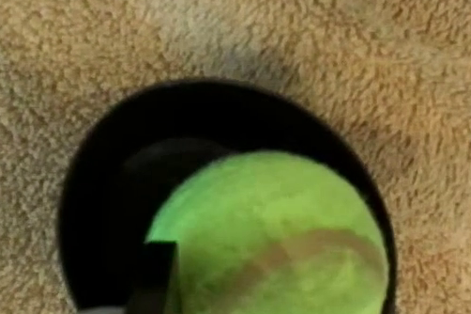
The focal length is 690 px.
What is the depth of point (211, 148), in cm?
20.1
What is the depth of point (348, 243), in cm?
16.3
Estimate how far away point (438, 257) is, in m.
0.225
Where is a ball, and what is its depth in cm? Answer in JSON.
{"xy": [266, 220], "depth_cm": 16.0}
